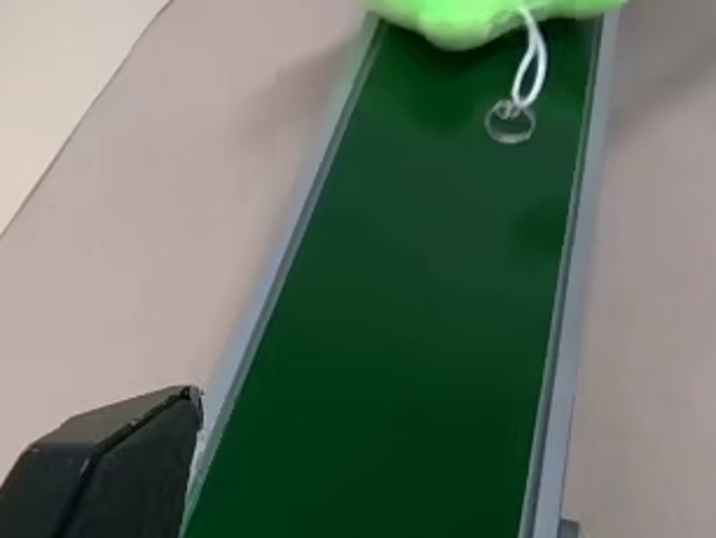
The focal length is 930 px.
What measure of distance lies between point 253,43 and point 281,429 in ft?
0.819

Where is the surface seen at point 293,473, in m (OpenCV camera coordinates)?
(-0.016, 0.051, 0.228)

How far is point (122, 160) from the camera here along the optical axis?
389 millimetres

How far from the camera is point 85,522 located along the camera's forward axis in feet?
0.233

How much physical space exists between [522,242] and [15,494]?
0.225 m

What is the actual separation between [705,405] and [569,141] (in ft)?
0.356

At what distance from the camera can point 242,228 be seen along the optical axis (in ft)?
1.192

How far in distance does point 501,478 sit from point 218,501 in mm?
70

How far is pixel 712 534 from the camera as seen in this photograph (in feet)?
0.950

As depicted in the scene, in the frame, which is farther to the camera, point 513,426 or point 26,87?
point 26,87

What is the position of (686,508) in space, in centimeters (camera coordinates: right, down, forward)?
(11.0, 8.0, 29.7)

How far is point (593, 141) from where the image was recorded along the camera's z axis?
317 millimetres

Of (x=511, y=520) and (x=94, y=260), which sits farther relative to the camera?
(x=94, y=260)

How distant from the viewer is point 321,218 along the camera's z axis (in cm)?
29.0

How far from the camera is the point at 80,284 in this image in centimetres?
34.6

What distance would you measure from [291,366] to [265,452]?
28 mm

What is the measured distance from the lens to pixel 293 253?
0.921 ft

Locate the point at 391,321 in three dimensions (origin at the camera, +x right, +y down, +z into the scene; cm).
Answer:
(1.0, 1.5, 26.1)

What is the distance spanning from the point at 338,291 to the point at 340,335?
0.65 inches

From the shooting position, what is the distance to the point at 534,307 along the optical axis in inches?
10.47

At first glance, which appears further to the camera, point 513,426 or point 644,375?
point 644,375
